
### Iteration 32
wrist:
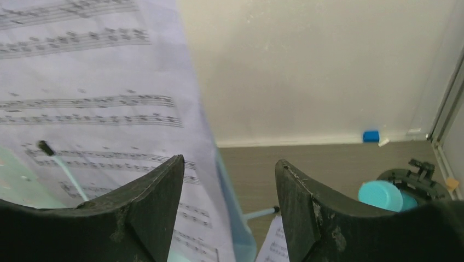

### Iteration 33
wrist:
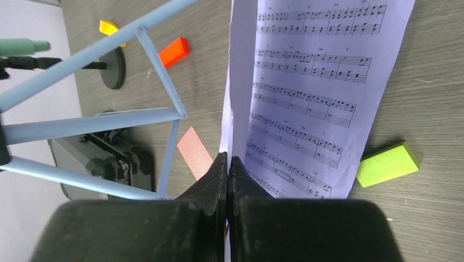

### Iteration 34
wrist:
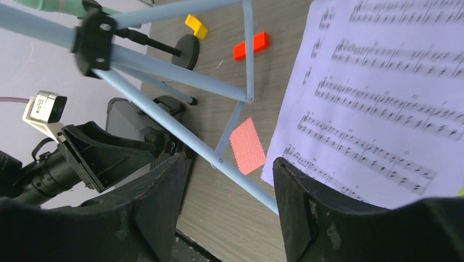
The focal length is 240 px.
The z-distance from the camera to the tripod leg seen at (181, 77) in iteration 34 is 28.0 centimetres.
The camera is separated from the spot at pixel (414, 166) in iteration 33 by 20.0 centimetres.
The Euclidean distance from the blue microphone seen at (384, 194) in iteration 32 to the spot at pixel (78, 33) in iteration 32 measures 32.2 centimetres.
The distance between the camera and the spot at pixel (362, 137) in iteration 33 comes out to 22.7 centimetres.
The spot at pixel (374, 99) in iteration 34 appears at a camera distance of 25.8 centimetres.
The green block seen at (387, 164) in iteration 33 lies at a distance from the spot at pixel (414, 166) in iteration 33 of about 2.0 centimetres.
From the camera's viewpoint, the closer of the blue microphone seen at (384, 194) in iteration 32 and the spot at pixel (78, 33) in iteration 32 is the spot at pixel (78, 33) in iteration 32.
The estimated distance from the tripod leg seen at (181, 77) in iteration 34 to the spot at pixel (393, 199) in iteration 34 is 25.3 centimetres.
